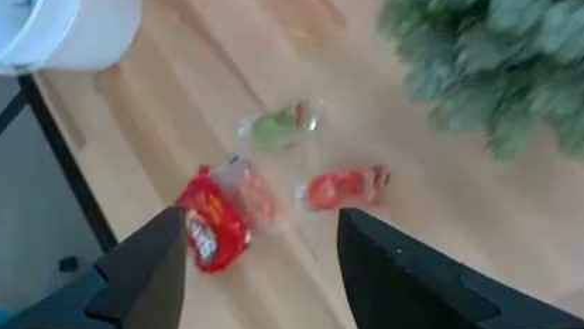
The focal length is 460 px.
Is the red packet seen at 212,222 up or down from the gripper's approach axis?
In the gripper's frame, the vertical direction toward the red packet seen at 212,222 is down.
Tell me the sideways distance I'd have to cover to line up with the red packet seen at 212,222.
25 mm to the left to line up with the red packet seen at 212,222.
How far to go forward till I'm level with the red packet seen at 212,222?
218 mm along the approach axis.
